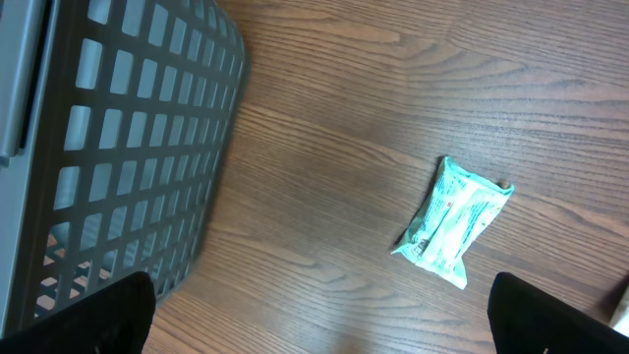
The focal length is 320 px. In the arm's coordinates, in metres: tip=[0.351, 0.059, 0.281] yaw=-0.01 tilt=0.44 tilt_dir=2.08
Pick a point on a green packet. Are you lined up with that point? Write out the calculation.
Green packet: at (466, 201)
Spot straight below the gripper: (370, 187)
Offset right in the picture ≈ 0.102 m
Offset up in the picture ≈ -0.009 m
Picture right, in the arm's axes = (cos(yaw), sin(yaw)) = (cos(-0.01), sin(-0.01)) = (1.000, -0.010)
Picture up, in the arm's axes = (-sin(yaw), cos(yaw)) = (0.010, 1.000)
Move = offset right × picture right + offset up × picture up = 0.102 × (1.000, -0.010) + (-0.009) × (0.010, 1.000) = (0.102, -0.010) m
Target = tip + move = (0.351, 0.059) + (0.102, -0.010) = (0.453, 0.049) m
Distance to move = √(0.102² + (-0.010)²) = 0.102 m
Lined up (within 0.02 m)? 0.102 ≥ 0.02, so no
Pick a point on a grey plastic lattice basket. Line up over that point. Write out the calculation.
Grey plastic lattice basket: at (132, 98)
Spot straight below the gripper: (370, 187)
Offset right in the picture ≈ -0.146 m
Offset up in the picture ≈ 0.076 m
Picture right, in the arm's axes = (cos(yaw), sin(yaw)) = (cos(-0.01), sin(-0.01)) = (1.000, -0.010)
Picture up, in the arm's axes = (-sin(yaw), cos(yaw)) = (0.010, 1.000)
Move = offset right × picture right + offset up × picture up = -0.146 × (1.000, -0.010) + 0.076 × (0.010, 1.000) = (-0.145, 0.077) m
Target = tip + move = (0.351, 0.059) + (-0.145, 0.077) = (0.206, 0.136) m
Distance to move = √((-0.145)² + 0.077²) = 0.164 m
Lined up already (within 0.02 m)? 0.164 ≥ 0.02, so no
